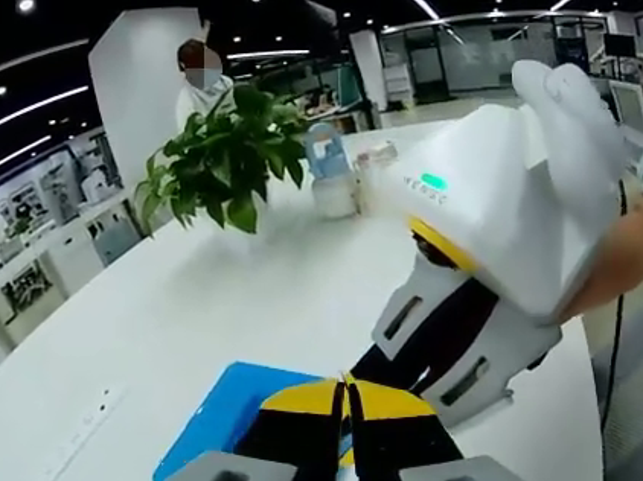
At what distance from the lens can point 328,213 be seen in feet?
2.35

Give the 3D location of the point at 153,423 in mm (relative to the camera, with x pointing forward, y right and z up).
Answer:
(322, -220, -237)

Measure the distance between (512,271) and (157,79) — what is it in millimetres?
3202

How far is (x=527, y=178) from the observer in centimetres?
7.3

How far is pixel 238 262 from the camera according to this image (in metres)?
0.66

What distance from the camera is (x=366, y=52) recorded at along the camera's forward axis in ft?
17.41

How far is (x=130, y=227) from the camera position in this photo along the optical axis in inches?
127.74

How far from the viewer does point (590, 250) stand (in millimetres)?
69

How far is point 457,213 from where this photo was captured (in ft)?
0.26

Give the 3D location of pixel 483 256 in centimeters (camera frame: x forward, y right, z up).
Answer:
(7.5, 4.1, -0.5)

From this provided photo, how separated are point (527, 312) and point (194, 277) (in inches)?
26.05

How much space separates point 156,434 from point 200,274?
0.39 m

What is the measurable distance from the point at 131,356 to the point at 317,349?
33.4 cm

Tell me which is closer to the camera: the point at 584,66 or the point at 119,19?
the point at 119,19

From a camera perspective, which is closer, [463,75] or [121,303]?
[121,303]

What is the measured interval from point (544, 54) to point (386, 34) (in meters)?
2.96

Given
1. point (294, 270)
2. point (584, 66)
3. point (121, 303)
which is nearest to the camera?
point (294, 270)

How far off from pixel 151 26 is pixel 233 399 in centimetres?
326.9

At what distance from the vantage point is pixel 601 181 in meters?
0.06

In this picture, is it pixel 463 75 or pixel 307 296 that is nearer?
pixel 307 296

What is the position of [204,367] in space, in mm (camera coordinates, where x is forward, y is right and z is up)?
(403, -165, -178)

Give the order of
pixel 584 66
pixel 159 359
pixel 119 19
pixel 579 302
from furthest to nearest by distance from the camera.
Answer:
pixel 584 66 → pixel 119 19 → pixel 159 359 → pixel 579 302

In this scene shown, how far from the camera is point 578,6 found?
298.5cm
